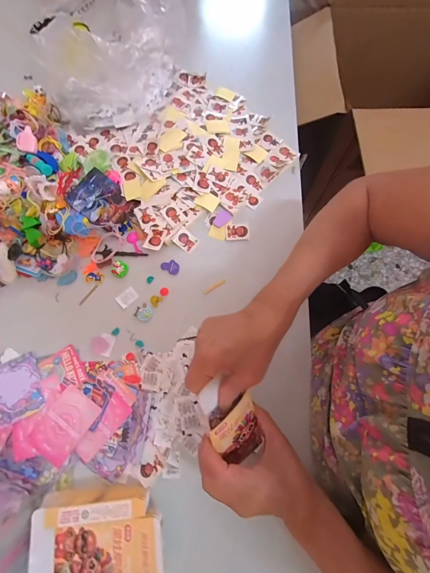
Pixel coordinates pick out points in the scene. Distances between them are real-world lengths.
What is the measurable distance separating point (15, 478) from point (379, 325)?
48.1 centimetres

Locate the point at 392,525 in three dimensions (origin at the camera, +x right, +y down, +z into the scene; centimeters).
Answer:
(14.9, 20.1, 21.8)

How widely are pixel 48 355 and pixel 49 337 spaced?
1.04 inches

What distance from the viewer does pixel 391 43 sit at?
2.458 ft

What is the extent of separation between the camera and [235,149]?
0.482m

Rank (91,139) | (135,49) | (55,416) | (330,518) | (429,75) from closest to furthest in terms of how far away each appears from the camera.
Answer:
(330,518)
(55,416)
(135,49)
(91,139)
(429,75)

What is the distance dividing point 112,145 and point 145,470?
54.1 centimetres

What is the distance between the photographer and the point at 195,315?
1.337ft

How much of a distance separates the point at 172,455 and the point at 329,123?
695mm

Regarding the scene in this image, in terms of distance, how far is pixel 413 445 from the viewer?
21.5 centimetres

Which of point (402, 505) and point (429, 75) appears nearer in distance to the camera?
point (402, 505)

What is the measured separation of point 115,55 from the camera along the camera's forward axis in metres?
0.413

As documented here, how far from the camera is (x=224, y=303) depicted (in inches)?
16.11

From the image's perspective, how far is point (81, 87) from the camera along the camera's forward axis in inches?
16.84

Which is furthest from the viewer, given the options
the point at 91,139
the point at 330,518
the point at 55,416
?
the point at 91,139

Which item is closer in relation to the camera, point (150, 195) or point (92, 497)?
point (92, 497)

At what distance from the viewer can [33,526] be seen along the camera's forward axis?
0.293 m

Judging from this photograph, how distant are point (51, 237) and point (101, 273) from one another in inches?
4.29

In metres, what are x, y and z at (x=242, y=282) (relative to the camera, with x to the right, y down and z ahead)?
(0.044, -0.007, 0.411)

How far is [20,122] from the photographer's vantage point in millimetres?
480

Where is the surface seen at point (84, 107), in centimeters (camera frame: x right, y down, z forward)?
(-25.0, -34.4, 49.8)

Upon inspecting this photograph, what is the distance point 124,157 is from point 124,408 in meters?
0.423

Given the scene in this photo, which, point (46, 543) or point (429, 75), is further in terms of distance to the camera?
point (429, 75)
